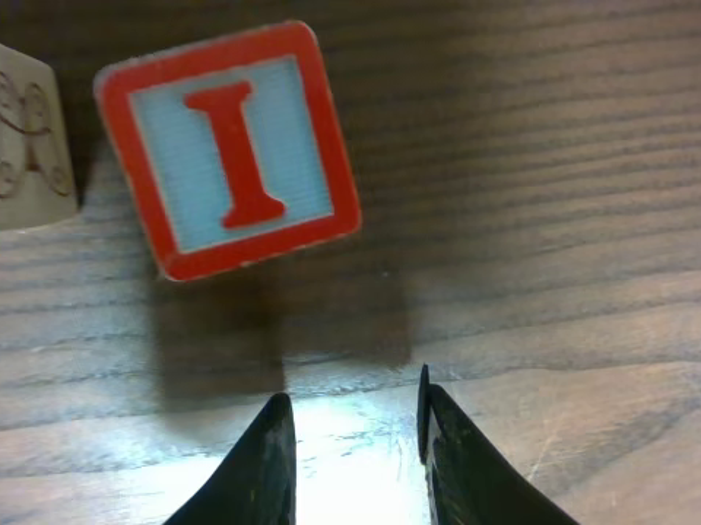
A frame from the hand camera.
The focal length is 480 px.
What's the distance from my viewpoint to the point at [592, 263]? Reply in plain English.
Close to 11.1 cm.
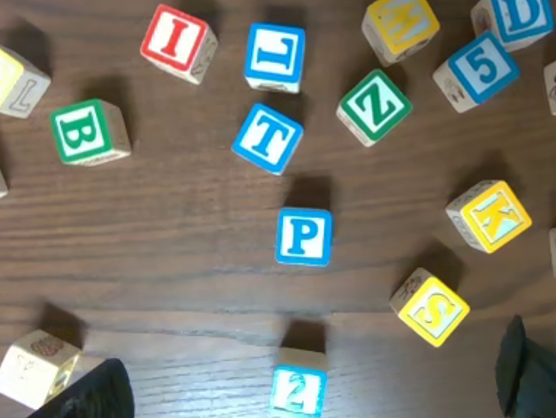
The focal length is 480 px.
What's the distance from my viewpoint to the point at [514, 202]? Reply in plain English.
Close to 25.2 cm.
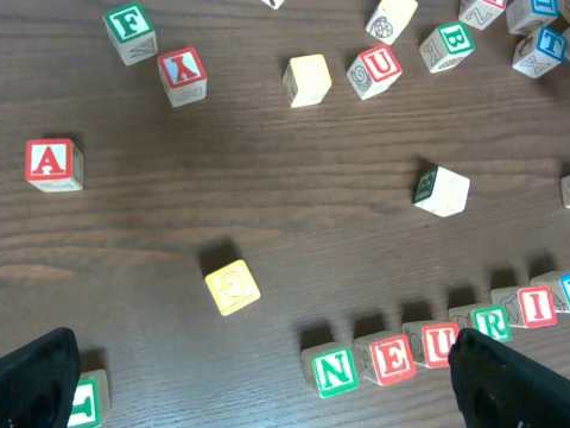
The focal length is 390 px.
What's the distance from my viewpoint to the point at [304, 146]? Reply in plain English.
Close to 33.5 cm.
